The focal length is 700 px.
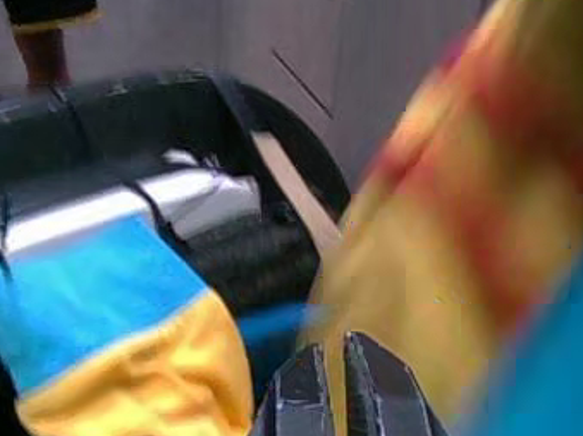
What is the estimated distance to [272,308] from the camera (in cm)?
34.1

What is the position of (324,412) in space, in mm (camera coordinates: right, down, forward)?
(4, 25, 88)

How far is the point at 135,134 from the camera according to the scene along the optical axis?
0.381 meters

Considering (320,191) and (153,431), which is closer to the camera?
(153,431)

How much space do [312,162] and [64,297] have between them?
20.1 cm

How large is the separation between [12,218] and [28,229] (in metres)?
0.011

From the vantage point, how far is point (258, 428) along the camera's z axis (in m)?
0.087

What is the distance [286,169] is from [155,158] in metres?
0.073

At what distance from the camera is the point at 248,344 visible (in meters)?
0.313

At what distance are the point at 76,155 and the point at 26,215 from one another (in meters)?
0.056

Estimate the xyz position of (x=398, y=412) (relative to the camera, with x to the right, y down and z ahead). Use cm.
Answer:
(1.3, 2.4, 8.6)

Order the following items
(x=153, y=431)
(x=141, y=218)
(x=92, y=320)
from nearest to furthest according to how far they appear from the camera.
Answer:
1. (x=153, y=431)
2. (x=92, y=320)
3. (x=141, y=218)

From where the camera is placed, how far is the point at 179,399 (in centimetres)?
27.3

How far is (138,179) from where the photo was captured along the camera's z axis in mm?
356

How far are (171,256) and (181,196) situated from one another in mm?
46

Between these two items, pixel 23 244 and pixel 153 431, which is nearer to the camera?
pixel 153 431

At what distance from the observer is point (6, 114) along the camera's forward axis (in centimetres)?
34.7

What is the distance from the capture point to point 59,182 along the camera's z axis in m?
0.340

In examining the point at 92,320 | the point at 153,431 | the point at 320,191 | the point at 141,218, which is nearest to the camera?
the point at 153,431

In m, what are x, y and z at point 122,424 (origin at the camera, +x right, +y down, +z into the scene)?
(-0.061, 0.075, 0.243)

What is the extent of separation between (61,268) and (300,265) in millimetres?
122

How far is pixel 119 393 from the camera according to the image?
265 millimetres
